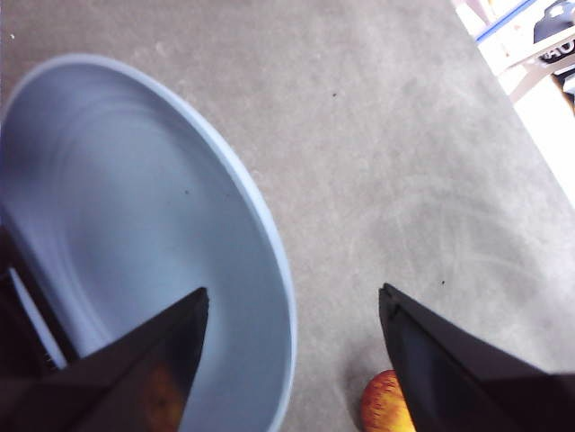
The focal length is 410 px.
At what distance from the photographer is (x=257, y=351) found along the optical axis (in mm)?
184

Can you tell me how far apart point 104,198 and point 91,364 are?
0.463 ft

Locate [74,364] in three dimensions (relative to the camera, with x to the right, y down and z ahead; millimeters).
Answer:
(-46, 31, 85)

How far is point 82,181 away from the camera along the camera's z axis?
20.9 cm

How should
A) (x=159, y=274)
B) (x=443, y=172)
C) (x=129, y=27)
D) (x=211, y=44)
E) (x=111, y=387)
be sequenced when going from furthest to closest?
1. (x=443, y=172)
2. (x=211, y=44)
3. (x=129, y=27)
4. (x=159, y=274)
5. (x=111, y=387)

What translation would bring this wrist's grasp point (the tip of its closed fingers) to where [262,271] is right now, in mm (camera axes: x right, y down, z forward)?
(-14, -7, 48)

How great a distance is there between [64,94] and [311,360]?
10.58 inches

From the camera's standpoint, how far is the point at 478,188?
560mm

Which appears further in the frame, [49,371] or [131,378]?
[49,371]

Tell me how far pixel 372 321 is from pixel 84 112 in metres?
0.307

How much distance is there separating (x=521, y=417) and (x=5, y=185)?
239mm

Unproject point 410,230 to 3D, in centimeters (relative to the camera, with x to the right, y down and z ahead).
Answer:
(13.2, 1.6, 46.4)

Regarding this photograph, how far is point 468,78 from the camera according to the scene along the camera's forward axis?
64.5cm

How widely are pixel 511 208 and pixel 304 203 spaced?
35.3 cm

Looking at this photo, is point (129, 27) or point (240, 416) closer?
point (240, 416)

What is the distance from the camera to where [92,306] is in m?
0.228

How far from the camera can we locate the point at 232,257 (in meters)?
0.182

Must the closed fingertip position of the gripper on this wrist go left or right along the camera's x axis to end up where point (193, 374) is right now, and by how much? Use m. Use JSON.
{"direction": "left", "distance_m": 0.030}

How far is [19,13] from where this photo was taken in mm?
320

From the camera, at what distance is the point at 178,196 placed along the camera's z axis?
189mm

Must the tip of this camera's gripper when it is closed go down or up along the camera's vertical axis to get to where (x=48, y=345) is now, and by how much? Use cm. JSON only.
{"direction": "down", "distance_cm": 3.5}

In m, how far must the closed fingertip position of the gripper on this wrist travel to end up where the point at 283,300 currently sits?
0.045

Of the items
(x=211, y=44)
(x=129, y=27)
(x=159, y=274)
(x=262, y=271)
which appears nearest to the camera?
(x=262, y=271)

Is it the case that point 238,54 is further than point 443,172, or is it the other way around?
point 443,172

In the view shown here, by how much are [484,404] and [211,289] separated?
0.142m

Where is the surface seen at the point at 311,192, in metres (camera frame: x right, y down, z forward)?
(0.017, -0.025, 0.410)

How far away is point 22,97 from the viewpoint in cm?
18.6
